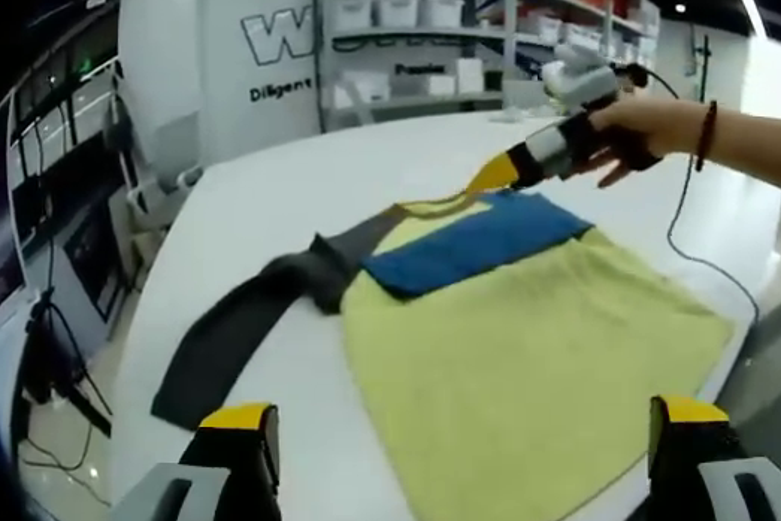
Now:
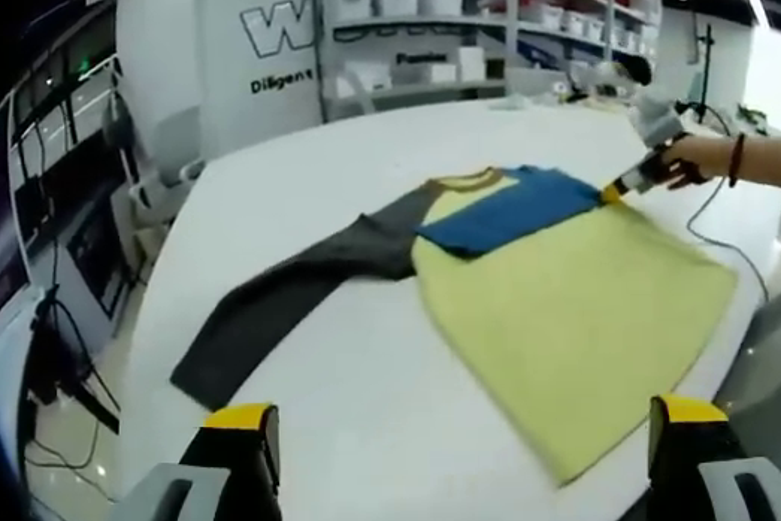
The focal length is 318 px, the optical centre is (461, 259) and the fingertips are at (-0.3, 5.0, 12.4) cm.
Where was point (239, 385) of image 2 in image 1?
[223, 397]
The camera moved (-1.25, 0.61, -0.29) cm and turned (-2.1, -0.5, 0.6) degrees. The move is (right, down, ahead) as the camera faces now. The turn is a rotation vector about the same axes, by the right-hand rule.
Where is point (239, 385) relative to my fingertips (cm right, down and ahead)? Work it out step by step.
In image 1: (223, 397)
Lens distortion: too large to triangulate
Depth ≈ 20.6 cm
Right of the camera ≈ -18.9 cm
Down from the camera ≈ 10.8 cm
From the fingertips = (right, down, depth) − fingertips = (-18.9, 10.8, 20.6) − (-0.3, 5.0, 12.4) = (-18.6, 5.8, 8.2) cm
Between the fingers? no
